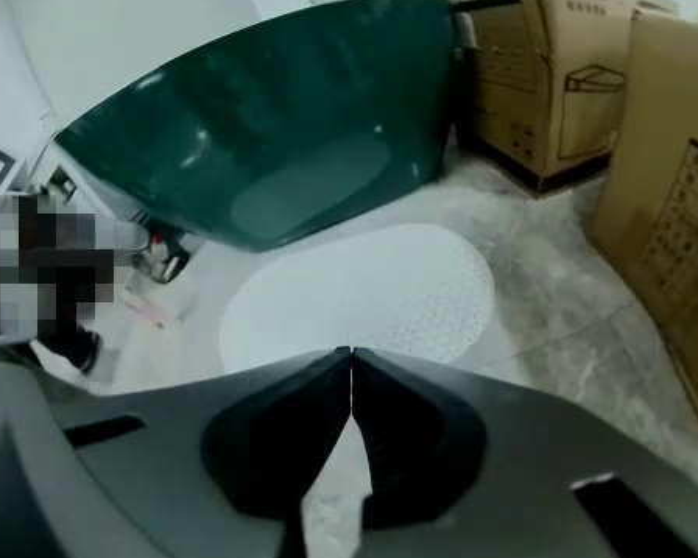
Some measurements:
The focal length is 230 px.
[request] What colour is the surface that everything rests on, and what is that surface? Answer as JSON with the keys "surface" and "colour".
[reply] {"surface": "floor", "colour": "grey"}
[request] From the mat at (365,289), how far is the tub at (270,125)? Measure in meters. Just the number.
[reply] 0.436
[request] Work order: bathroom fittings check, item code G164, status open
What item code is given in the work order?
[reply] G164
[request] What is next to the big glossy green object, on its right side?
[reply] Cardboard boxes
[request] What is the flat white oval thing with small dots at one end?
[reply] A bath mat
